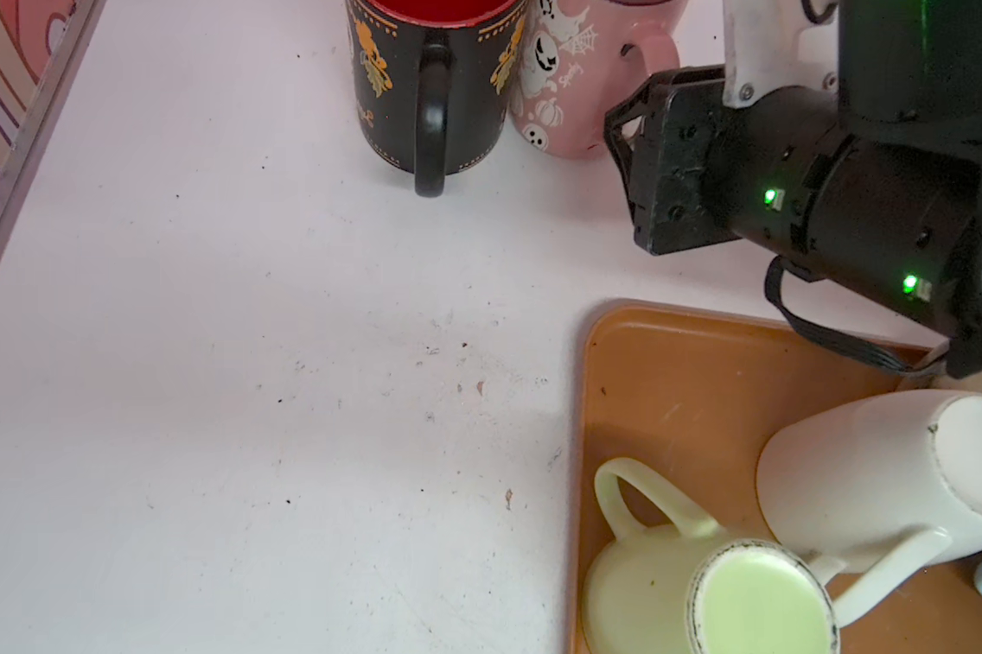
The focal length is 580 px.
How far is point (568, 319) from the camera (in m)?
0.36
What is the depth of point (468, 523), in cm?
32.3
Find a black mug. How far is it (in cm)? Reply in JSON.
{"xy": [434, 50], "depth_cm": 29.2}
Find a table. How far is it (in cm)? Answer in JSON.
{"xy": [235, 407], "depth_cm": 33.5}
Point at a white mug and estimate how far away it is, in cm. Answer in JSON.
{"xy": [883, 481], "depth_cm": 25.9}
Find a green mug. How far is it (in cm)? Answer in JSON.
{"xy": [683, 614], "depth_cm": 21.7}
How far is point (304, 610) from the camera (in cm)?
30.4
